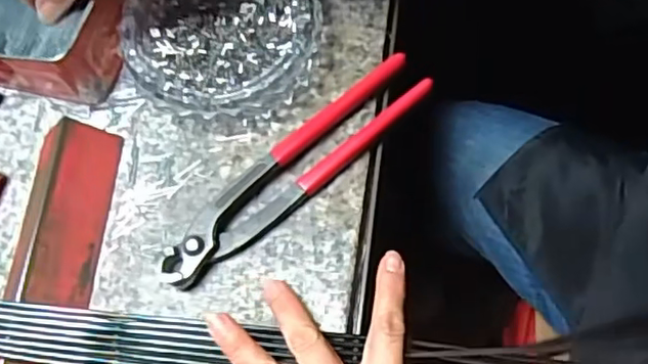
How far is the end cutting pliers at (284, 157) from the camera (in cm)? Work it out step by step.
Edge pixels: (168, 285), (426, 79)
Physical span parallel to the image plane ≈ 20.1 cm
Span in pixels = √((426 − 168)² + (285 − 79)²) = 330 px
Focal length ≈ 630 px
Distance from the camera = focal length × physical span ÷ span in pixels = 630 × 20.1 ÷ 330 = 38.4 cm
